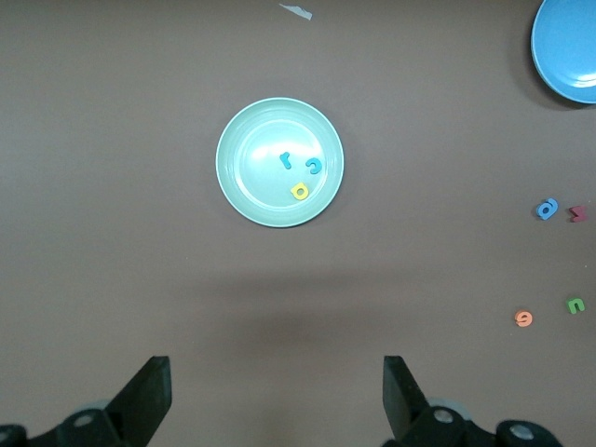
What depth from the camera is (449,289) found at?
0.60 metres

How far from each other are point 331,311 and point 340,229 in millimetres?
139

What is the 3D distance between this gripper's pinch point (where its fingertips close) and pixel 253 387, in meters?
0.51

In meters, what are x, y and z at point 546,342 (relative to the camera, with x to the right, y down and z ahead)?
(0.417, 0.195, 0.608)

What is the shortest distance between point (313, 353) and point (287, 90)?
17.09 inches

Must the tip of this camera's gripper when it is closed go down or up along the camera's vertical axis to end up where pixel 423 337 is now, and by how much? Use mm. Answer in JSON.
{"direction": "down", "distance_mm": 124}

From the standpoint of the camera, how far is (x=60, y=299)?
606 millimetres

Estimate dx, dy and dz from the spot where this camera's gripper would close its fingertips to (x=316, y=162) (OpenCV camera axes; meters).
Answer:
(0.034, -0.165, 0.406)

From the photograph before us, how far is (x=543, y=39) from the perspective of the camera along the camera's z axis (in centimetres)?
54.9

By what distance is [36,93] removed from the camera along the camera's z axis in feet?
1.88

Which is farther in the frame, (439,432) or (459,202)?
(459,202)

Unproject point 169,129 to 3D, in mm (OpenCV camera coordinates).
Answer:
(-210, -157, 576)

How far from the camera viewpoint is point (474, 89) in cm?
56.7

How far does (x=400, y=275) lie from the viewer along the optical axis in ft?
1.96

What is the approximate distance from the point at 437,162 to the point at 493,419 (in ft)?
1.50

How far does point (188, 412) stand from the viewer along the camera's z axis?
62.4 cm

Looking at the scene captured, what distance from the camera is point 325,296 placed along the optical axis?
60.2 centimetres

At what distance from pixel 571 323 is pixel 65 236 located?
861 millimetres

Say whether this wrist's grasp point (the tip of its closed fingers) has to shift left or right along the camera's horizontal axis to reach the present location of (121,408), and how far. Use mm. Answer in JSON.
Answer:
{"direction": "left", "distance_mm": 47}

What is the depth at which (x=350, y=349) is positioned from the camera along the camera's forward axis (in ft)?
2.00

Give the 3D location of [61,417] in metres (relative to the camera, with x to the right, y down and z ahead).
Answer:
(-0.419, 0.333, 0.627)

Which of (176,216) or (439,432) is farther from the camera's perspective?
(176,216)

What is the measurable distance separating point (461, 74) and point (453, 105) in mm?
48

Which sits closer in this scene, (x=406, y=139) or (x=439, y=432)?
(x=439, y=432)

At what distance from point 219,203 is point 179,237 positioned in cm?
8.8
